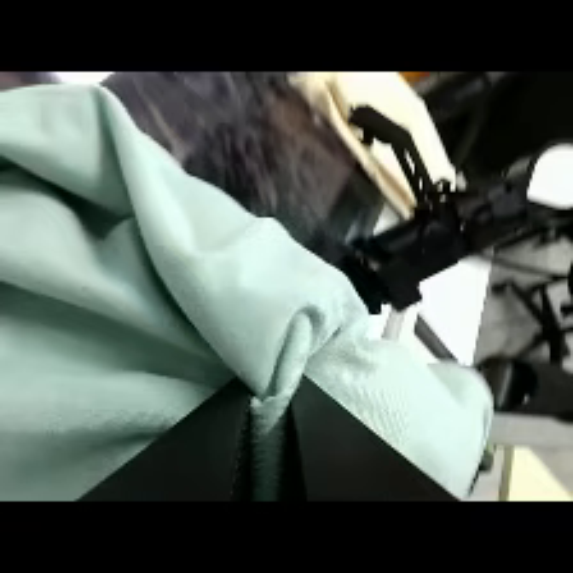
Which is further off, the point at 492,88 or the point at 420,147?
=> The point at 492,88 sits farther back.
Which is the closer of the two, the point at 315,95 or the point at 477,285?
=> The nearer one is the point at 315,95.
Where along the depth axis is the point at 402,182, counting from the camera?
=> Around 893 millimetres.
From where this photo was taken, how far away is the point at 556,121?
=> Around 1452 millimetres.
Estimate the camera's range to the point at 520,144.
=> Somewhere near 1532 millimetres.
